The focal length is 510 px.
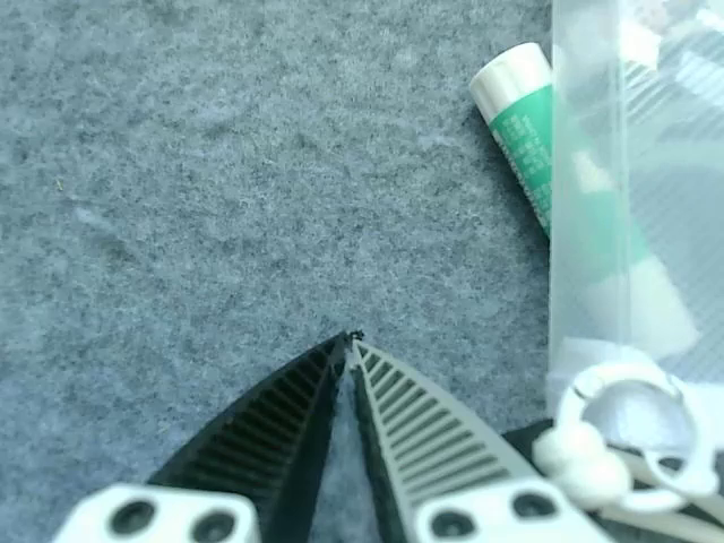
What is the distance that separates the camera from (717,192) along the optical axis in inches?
5.05

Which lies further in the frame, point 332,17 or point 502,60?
point 332,17

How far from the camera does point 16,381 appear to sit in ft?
0.460

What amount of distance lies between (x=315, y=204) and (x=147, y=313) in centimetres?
5.4

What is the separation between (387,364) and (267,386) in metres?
0.028

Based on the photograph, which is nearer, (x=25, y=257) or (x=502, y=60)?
(x=502, y=60)

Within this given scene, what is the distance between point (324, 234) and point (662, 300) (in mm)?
83

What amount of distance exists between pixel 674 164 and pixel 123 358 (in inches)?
5.96

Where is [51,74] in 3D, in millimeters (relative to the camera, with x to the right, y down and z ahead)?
(-90, -57, 149)

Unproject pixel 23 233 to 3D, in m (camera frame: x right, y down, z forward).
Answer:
(-0.095, -0.010, 0.144)

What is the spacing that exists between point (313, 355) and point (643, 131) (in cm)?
9.9

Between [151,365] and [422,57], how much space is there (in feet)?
0.366

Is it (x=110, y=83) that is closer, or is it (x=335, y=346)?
(x=335, y=346)

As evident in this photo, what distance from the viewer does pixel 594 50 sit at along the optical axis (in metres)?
0.124

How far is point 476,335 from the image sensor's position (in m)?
0.132

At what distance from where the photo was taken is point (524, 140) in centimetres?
12.2

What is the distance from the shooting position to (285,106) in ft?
0.468

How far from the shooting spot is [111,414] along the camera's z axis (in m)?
0.137

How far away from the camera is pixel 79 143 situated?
0.478 ft

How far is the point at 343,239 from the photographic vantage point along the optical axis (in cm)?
13.7

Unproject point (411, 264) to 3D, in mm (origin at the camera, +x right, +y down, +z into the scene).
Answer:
(13, -2, 135)
